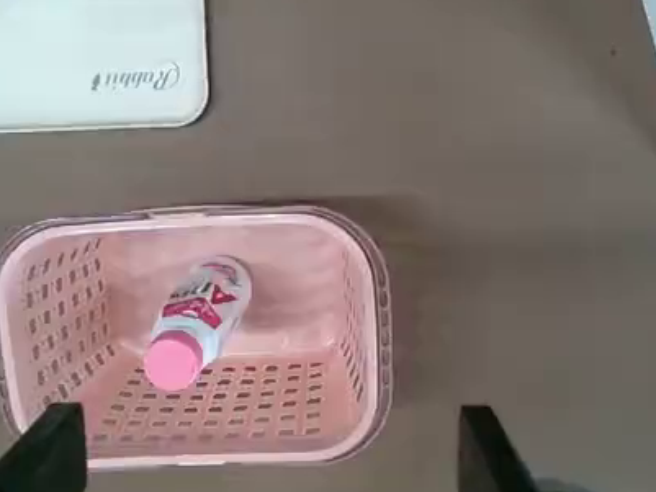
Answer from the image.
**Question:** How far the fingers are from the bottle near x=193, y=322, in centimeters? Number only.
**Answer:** 32.0

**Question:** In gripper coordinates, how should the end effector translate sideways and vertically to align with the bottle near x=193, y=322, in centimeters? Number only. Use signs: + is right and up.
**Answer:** (-8.2, -7.2)

